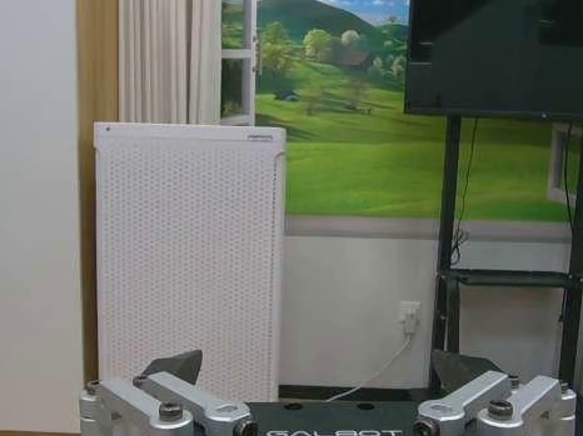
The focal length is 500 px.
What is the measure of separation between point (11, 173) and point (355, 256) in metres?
1.246

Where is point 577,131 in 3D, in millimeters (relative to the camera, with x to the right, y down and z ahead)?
(1117, -336, 1931)

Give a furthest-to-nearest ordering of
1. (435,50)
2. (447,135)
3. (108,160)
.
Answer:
(447,135) > (435,50) > (108,160)

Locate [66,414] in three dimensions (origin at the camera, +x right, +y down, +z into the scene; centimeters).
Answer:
(-72.1, 63.1, 154.0)

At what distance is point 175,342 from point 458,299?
3.220ft

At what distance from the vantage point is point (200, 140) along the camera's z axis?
1442 millimetres

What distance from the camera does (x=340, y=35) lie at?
1.927 metres

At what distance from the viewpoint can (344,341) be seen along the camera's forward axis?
2017 millimetres

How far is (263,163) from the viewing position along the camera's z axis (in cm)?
144.5

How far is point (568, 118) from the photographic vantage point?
1689mm

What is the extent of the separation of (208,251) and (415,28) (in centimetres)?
99.1

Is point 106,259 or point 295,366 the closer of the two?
point 106,259

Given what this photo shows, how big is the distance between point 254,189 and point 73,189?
550mm

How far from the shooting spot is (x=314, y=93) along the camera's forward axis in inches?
76.59

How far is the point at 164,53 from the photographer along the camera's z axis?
179.3 centimetres

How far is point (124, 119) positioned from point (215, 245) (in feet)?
2.141

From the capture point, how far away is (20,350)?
1527 millimetres

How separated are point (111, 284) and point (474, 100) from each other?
131.9 centimetres

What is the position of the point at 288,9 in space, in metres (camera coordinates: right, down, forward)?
(-0.012, -0.795, 1.925)

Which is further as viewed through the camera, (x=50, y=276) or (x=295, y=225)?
(x=295, y=225)

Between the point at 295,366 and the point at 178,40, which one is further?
the point at 295,366

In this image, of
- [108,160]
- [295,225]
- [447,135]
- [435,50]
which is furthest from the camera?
[295,225]

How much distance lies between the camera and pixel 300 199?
77.85 inches
